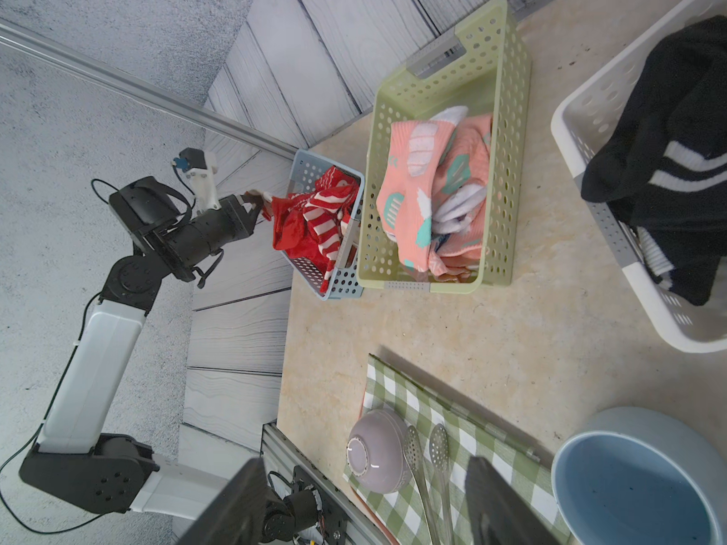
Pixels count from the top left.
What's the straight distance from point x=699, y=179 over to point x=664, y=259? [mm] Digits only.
51
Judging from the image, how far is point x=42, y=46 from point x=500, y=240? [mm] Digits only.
815
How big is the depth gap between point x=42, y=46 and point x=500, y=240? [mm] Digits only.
220
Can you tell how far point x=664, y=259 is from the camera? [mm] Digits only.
211
